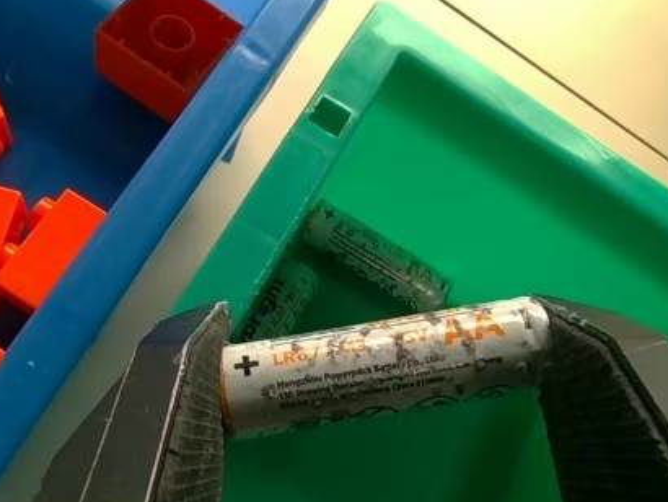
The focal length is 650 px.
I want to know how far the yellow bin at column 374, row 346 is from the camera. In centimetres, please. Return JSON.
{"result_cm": null}

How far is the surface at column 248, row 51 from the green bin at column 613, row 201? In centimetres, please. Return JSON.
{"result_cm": 8.5}

